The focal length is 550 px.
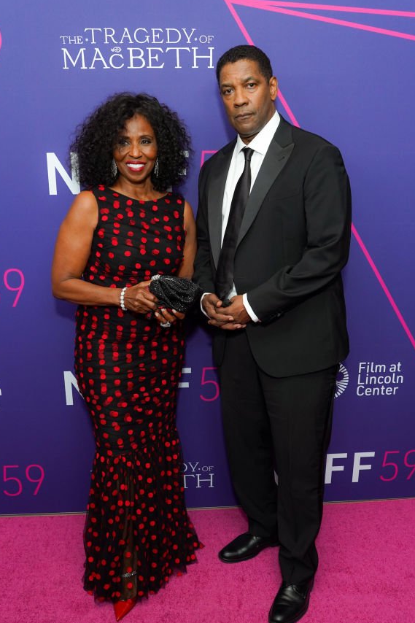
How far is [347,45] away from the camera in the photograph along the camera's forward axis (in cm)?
226

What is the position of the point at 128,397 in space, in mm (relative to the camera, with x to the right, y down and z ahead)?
(-295, 318, 2045)

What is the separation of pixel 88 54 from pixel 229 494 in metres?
2.07

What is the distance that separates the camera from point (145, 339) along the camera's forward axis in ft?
6.77

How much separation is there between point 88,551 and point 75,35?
2.01 meters

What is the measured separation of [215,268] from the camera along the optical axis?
209cm

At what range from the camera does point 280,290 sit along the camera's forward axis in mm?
1853

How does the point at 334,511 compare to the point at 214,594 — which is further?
the point at 334,511

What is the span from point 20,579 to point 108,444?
0.77 m

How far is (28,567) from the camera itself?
234 cm

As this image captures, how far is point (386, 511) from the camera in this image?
8.99 ft

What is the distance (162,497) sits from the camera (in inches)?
86.4

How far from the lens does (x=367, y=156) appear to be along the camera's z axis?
7.77 ft

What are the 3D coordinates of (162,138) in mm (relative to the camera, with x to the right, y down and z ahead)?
(-164, -624, 2031)

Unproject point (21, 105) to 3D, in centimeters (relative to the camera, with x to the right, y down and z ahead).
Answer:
(-74, -82, 223)

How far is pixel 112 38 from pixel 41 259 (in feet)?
3.04

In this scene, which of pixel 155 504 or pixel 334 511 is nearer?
pixel 155 504

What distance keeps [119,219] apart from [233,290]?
19.0 inches

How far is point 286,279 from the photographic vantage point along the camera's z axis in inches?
72.7

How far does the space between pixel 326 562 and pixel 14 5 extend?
101 inches
